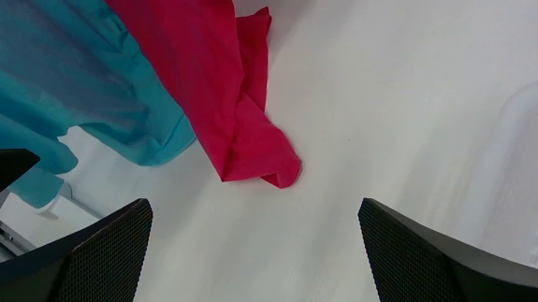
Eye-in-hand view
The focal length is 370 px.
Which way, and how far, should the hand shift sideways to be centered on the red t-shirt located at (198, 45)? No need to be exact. 0.08 m left
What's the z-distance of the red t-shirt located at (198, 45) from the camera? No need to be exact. 0.49 m
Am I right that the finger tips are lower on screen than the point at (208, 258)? no
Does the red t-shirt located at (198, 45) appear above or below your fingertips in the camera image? above
